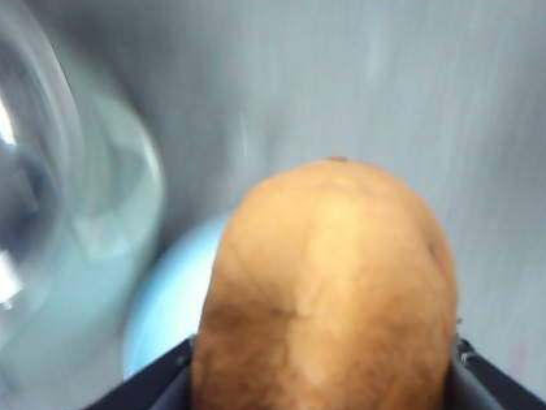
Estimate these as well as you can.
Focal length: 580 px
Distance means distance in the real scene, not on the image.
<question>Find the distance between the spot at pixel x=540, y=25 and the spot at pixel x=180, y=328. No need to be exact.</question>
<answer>0.33 m</answer>
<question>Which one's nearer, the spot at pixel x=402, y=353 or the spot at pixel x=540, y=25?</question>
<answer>The spot at pixel x=402, y=353</answer>
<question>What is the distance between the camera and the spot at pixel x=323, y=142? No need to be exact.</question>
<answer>0.42 m</answer>
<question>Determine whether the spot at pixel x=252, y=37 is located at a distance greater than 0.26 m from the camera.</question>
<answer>Yes</answer>
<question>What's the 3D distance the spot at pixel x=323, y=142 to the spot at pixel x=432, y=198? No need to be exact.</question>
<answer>0.09 m</answer>
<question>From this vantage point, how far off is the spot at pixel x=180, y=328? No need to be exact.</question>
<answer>0.40 m</answer>
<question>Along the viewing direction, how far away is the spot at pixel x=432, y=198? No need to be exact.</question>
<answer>0.40 m</answer>
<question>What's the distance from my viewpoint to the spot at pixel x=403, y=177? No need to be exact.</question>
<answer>0.41 m</answer>
